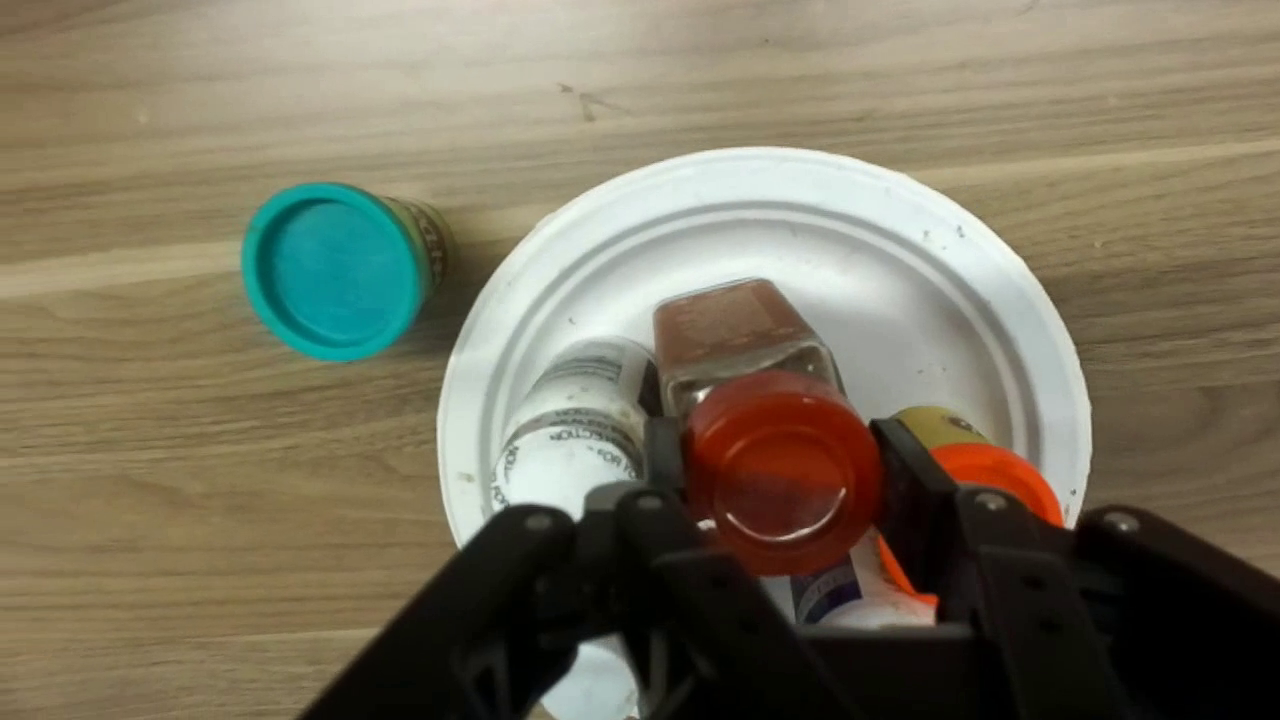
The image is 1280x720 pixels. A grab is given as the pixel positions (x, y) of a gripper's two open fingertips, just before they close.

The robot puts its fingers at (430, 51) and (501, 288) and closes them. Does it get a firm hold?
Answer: No

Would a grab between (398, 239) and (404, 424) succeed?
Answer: No

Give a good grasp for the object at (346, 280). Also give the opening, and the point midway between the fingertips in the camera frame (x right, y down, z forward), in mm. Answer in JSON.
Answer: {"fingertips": [[328, 147], [418, 363]], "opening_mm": 72, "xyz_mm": [-86, -34, 235]}

